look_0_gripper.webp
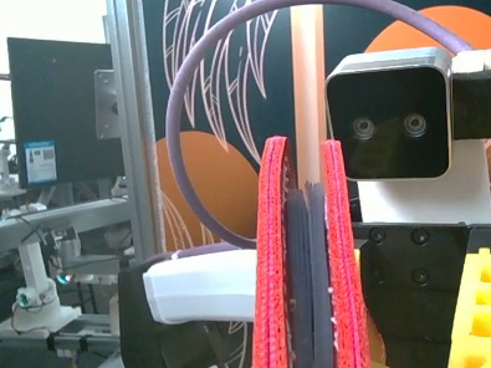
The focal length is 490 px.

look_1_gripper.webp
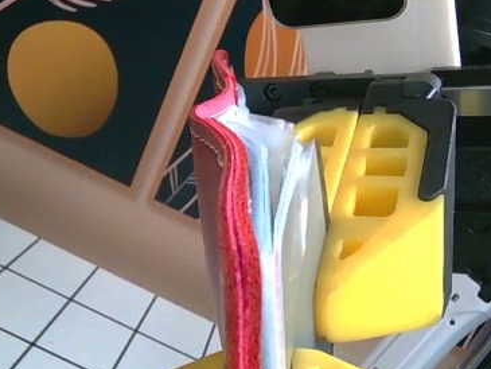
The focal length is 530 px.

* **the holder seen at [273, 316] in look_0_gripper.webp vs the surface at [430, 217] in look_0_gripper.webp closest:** the holder seen at [273, 316] in look_0_gripper.webp
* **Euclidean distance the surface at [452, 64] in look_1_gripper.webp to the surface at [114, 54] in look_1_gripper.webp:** 68 centimeters
